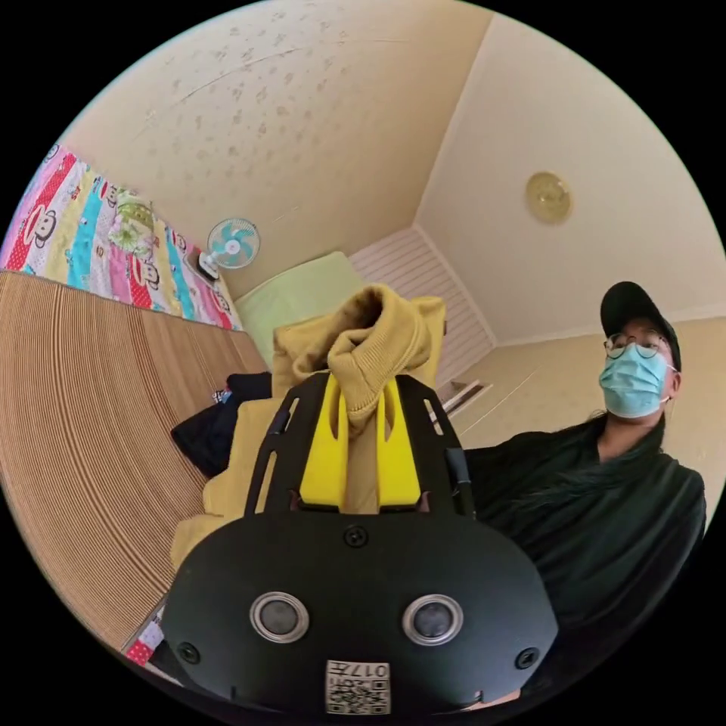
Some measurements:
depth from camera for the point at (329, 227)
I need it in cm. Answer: 181.1 cm.
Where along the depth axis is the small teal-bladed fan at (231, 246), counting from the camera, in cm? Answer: 105.6 cm.
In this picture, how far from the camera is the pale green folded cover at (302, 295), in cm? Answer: 218.2 cm.
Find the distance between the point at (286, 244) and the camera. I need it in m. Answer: 1.710 m.
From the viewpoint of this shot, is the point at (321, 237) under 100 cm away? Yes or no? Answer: No.
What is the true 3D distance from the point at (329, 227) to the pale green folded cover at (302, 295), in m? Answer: 0.773 m.
